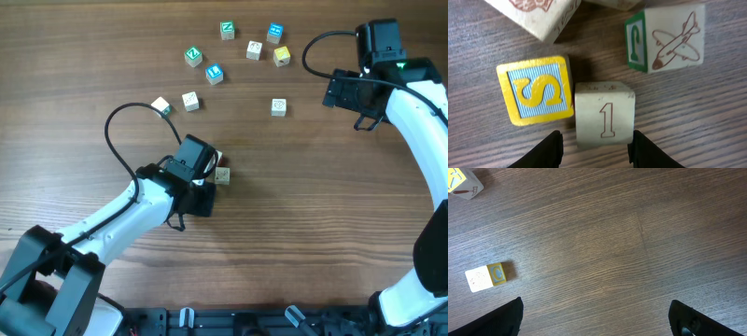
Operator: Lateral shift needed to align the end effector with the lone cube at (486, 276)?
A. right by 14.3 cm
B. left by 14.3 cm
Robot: B.
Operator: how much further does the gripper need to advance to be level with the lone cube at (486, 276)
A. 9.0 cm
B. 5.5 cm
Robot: A.
